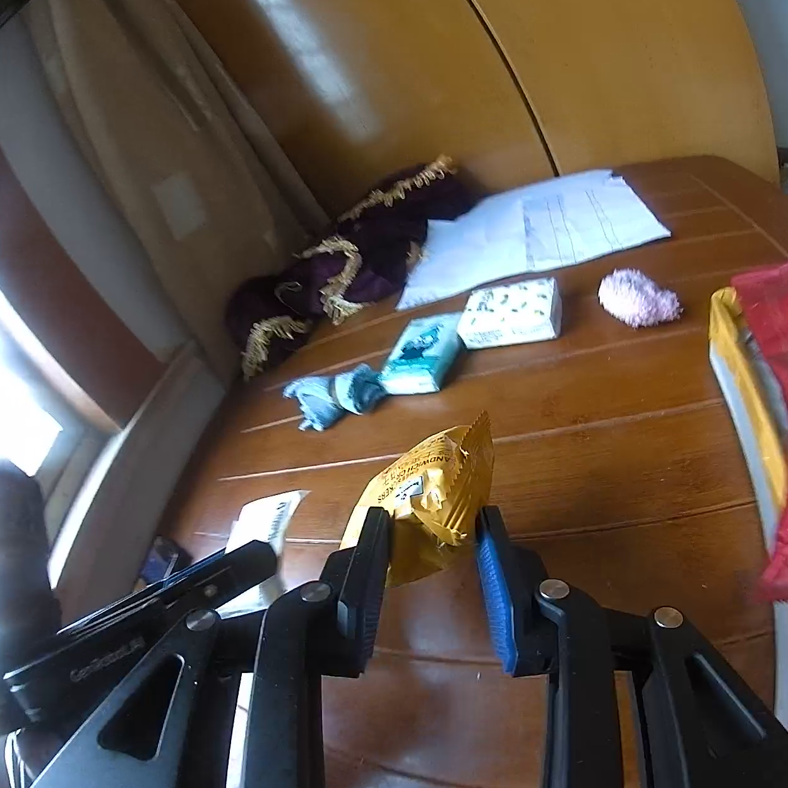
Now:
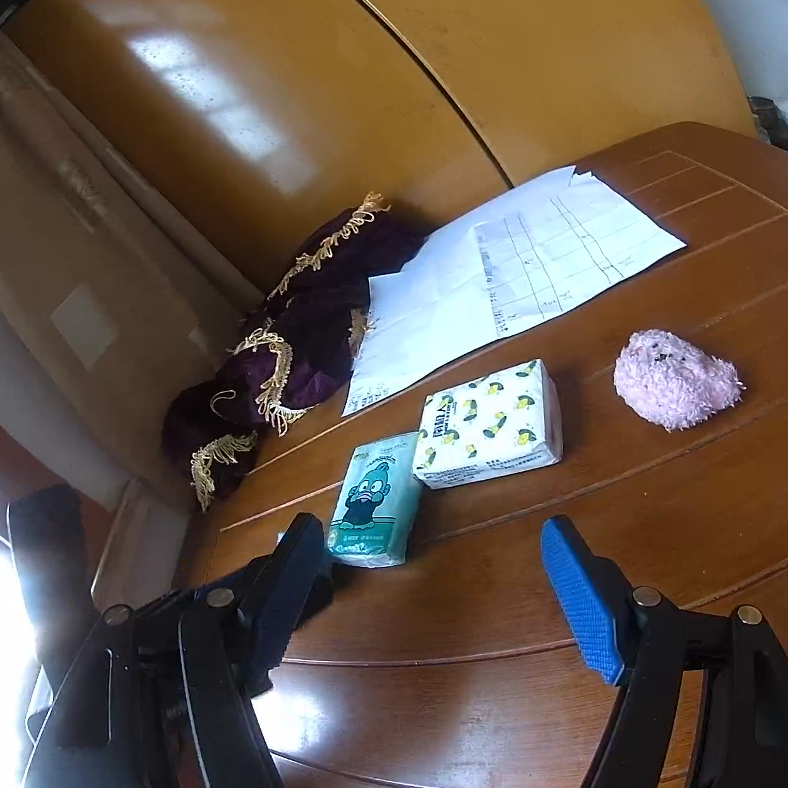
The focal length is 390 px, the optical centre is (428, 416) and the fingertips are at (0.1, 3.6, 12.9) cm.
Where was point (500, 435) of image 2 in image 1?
[522, 311]
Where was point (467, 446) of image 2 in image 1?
[498, 317]
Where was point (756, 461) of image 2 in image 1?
[685, 351]
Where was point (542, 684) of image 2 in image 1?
[531, 456]
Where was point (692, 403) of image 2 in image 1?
[643, 306]
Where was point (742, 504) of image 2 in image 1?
[673, 370]
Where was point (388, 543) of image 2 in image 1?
[431, 370]
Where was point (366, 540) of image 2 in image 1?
[414, 367]
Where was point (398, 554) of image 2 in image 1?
[436, 382]
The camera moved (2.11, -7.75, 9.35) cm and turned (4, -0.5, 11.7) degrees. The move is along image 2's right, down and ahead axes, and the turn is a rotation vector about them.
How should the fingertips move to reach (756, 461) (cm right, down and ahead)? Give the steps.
In image 1: (685, 351)
Lens distortion: too large to triangulate
Depth ≈ 11.6 cm
Right of the camera ≈ 13.3 cm
Down from the camera ≈ 1.8 cm
Offset = (right, down, depth) - fingertips = (13.3, 1.8, 11.6) - (0.1, 3.6, 12.9) = (13.2, -1.8, -1.3) cm
Between the fingers? no
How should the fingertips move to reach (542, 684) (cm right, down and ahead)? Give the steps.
In image 1: (531, 456)
Lens distortion: too large to triangulate
Depth ≈ 11.9 cm
Right of the camera ≈ 4.4 cm
Down from the camera ≈ 10.3 cm
Offset = (right, down, depth) - fingertips = (4.4, 10.3, 11.9) - (0.1, 3.6, 12.9) = (4.3, 6.7, -1.0) cm
Between the fingers? no
